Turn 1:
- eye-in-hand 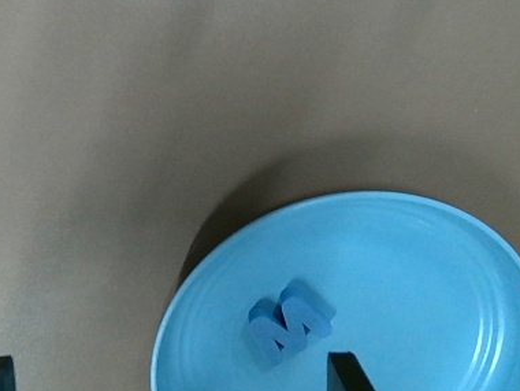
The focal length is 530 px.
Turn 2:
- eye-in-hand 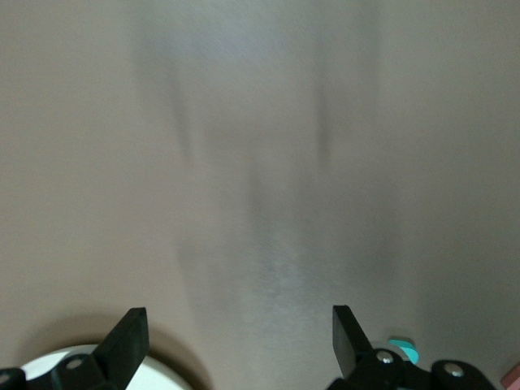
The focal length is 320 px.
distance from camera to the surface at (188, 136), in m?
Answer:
It's about 0.221 metres away.
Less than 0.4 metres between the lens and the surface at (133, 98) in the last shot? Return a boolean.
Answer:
True
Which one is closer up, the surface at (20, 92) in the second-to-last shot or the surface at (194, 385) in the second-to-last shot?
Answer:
The surface at (20, 92) in the second-to-last shot is closest.
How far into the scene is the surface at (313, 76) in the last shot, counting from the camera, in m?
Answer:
The surface at (313, 76) in the last shot sits about 0.205 metres away.
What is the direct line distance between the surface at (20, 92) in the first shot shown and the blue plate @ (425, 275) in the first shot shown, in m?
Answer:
Approximately 0.217 metres.
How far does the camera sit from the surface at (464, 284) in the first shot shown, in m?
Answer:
Its depth is about 0.285 metres.
